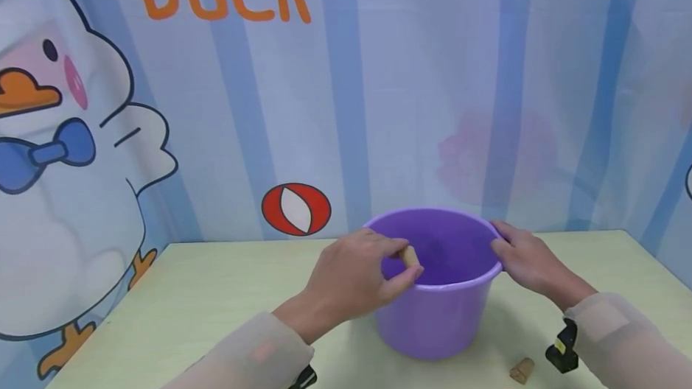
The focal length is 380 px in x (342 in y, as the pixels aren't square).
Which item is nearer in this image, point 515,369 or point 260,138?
point 515,369

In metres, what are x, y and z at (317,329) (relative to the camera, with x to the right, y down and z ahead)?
(-0.026, 0.140, 0.360)

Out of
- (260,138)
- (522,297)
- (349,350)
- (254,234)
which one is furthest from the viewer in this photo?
(254,234)

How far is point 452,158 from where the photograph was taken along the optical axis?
734mm

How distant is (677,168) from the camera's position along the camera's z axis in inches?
24.50

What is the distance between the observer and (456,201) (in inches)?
30.62

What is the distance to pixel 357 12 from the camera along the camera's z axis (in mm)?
608

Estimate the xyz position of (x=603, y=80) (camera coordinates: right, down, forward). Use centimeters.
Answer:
(45.3, -22.3, 62.9)

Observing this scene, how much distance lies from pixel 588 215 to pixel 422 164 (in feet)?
1.28

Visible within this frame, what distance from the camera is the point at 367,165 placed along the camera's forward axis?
2.446 feet

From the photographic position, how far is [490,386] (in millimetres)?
483

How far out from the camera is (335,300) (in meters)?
0.37

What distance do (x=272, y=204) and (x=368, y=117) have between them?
0.28m

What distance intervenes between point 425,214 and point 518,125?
25.4 cm

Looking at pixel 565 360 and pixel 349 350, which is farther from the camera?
pixel 349 350

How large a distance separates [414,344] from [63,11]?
0.74 m

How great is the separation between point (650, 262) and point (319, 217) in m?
0.65

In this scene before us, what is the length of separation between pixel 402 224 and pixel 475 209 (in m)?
0.20

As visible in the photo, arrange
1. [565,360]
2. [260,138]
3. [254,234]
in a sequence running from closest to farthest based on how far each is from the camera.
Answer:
[565,360] → [260,138] → [254,234]

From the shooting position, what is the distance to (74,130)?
571 mm

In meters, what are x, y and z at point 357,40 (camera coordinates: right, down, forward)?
(0.020, -0.280, 0.630)

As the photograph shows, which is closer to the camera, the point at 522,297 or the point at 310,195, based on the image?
the point at 522,297

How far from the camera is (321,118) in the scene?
70.1 centimetres
